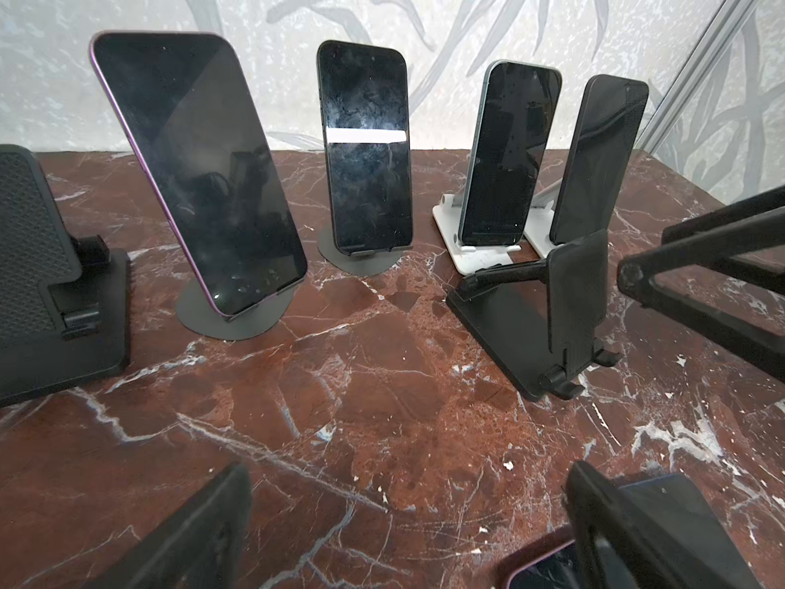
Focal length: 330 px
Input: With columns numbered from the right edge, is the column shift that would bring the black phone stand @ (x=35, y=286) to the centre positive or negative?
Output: Negative
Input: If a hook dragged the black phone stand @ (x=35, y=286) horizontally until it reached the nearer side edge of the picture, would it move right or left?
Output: Left
